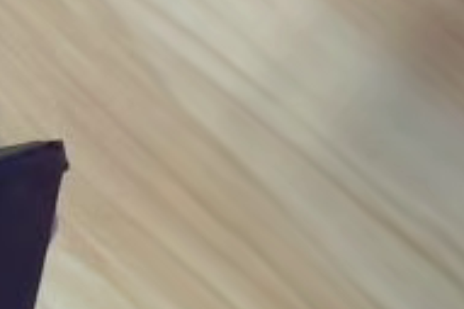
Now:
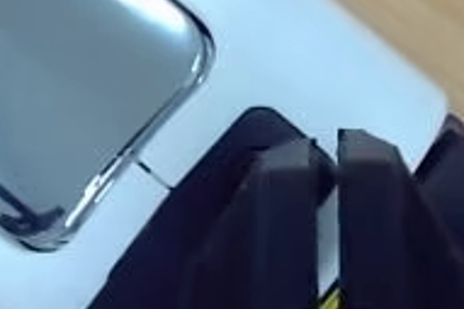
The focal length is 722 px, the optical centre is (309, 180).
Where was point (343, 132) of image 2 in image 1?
moved
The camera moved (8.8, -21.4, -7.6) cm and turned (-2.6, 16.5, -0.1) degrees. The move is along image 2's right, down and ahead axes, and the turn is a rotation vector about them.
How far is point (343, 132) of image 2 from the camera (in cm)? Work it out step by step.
Same point in image 1: it moved, so can't triangulate
Estimated depth: about 11.4 cm
